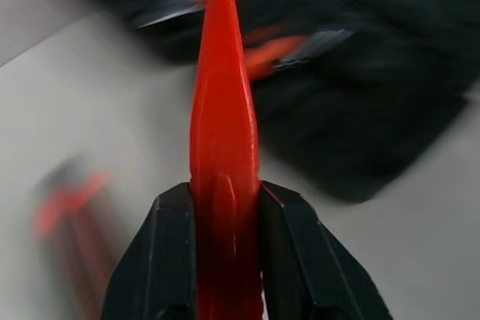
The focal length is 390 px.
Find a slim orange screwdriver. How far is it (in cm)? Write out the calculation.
Pixel: (223, 185)
Endpoints: (191, 172), (258, 170)
Span in the image = sqrt((258 - 191)^2 + (172 - 170)^2) = 67 px
Physical span ≈ 1.5 cm
Depth = focal length * physical span / span in the image = 390 * 1.5 / 67 = 8.7 cm
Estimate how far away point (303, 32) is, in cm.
24.4
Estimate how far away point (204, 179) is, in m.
0.087
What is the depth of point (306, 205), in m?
0.078
